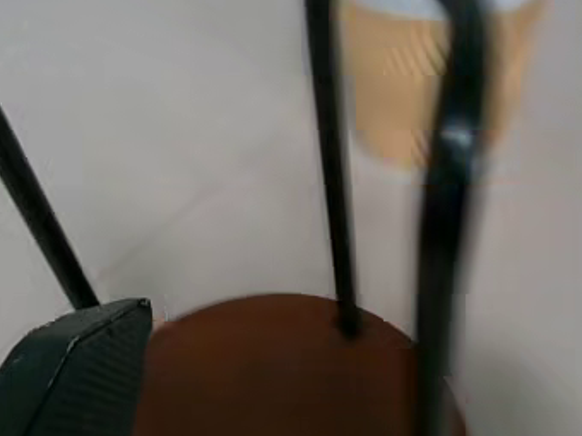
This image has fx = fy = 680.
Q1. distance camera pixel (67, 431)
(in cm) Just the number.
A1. 7.0

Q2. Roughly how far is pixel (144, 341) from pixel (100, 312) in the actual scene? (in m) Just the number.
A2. 0.010

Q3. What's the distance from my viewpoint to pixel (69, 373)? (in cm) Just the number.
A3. 7.2

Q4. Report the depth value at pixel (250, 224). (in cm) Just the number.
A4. 25.0

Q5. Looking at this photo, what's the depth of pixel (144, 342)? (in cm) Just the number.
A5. 10.0

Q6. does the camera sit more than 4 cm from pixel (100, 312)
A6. Yep.

